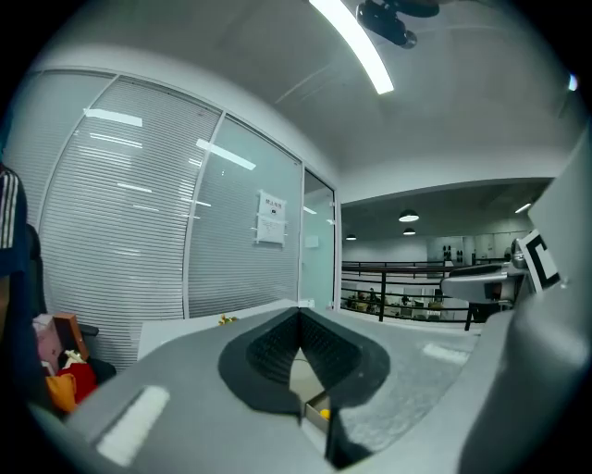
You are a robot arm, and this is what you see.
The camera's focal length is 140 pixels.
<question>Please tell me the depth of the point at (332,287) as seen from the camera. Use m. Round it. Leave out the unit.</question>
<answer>2.13</answer>
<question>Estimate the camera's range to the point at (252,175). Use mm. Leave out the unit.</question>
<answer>1157</answer>
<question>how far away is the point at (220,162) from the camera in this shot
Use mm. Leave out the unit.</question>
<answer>939</answer>
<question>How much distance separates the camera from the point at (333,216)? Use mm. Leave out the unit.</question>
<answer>2292</answer>
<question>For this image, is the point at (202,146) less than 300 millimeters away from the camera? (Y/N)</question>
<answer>N</answer>
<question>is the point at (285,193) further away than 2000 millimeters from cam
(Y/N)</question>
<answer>N</answer>
